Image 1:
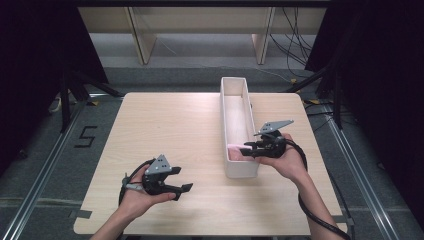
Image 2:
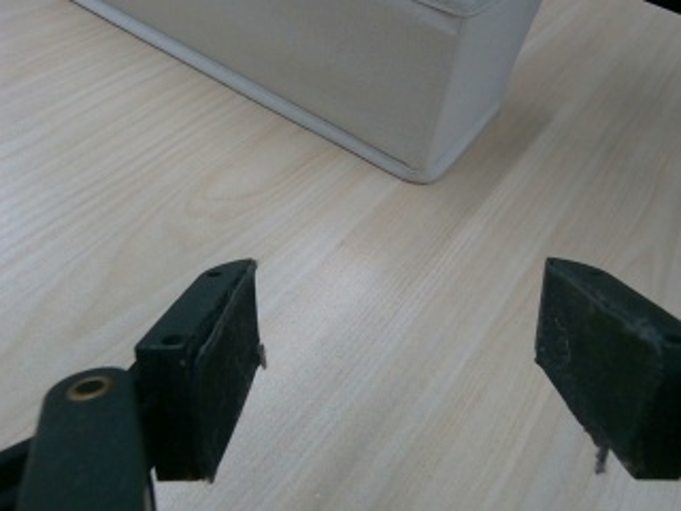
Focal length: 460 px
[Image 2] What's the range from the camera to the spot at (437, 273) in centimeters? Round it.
~22 cm
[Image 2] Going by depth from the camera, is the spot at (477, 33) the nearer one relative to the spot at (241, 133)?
yes
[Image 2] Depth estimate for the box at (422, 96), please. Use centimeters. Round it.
~21 cm
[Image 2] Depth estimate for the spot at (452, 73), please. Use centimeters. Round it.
~20 cm
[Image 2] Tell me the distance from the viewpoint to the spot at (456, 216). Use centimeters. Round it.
~24 cm
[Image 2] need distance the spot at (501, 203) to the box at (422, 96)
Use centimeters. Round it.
~8 cm
